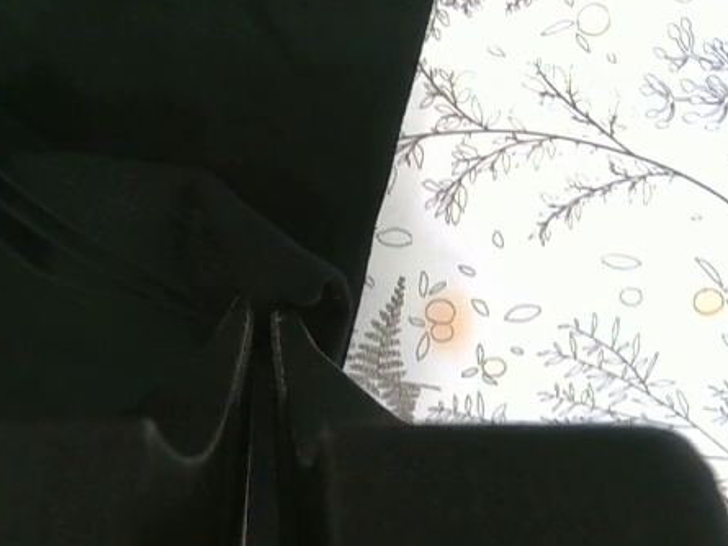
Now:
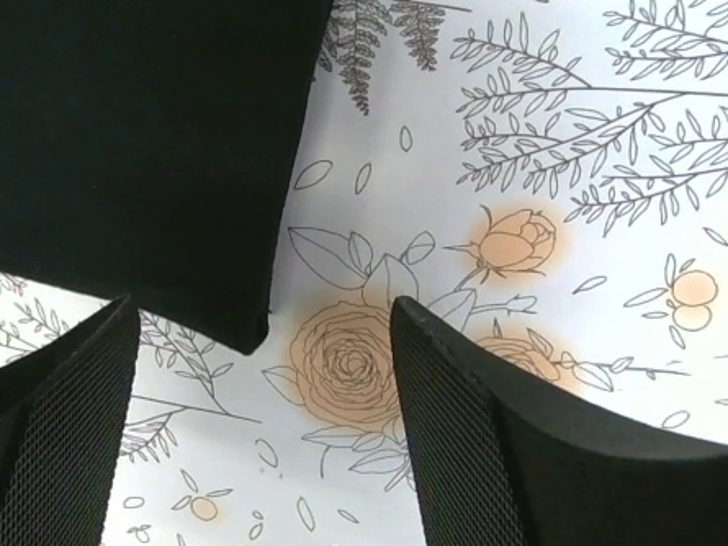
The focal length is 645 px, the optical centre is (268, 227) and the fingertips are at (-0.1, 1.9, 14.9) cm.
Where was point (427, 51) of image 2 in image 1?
[408, 416]
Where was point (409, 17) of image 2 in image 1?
[393, 392]
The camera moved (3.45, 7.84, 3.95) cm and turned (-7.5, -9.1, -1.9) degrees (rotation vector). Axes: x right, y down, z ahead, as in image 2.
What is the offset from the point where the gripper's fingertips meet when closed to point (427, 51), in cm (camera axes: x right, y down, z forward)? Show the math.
In image 1: (408, 416)
Lens distortion: small
With the camera's turn undone = (408, 416) rotated by (7.5, 9.1, 1.9) degrees = (509, 340)
Shift in y = 340 − 51 = 289 px
Pixels from centre = 340 − 227 = 113 px
Depth = (focal length × move down − pixels from centre × move ahead) ÷ shift = (645 × 7.84 − 113 × 3.95) ÷ 289 = (5056.8 − 446.35) ÷ 289 = 4610.45 ÷ 289 = 16.0 cm
Right of the camera = (x − centre x) × depth ÷ focal length = (427 − 268) × 16.0 ÷ 645 = 3.9 cm
Down from the camera = (y − centre y) × depth ÷ focal length = (51 − 227) × 16.0 ÷ 645 = -4.4 cm
Offset = (right, down, depth) − fingertips = (3.9, -4.4, 16.0) − (-0.1, 1.9, 14.9) = (4.0, -6.3, 1.1) cm
Between the fingers? no
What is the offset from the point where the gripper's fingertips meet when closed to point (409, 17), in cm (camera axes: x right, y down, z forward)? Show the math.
In image 1: (393, 392)
Lens distortion: small
With the camera's turn undone = (393, 392) rotated by (7.5, 9.1, 1.9) degrees = (495, 315)
Shift in y = 315 − 17 = 298 px
Pixels from centre = 315 − 227 = 88 px
Depth = (focal length × move down − pixels from centre × move ahead) ÷ shift = (645 × 7.84 − 88 × 3.95) ÷ 298 = (5056.8 − 347.6) ÷ 298 = 4709.2 ÷ 298 = 15.8 cm
Right of the camera = (x − centre x) × depth ÷ focal length = (409 − 268) × 15.8 ÷ 645 = 3.5 cm
Down from the camera = (y − centre y) × depth ÷ focal length = (17 − 227) × 15.8 ÷ 645 = -5.1 cm
Offset = (right, down, depth) − fingertips = (3.5, -5.1, 15.8) − (-0.1, 1.9, 14.9) = (3.6, -7.0, 0.9) cm
Between the fingers? no
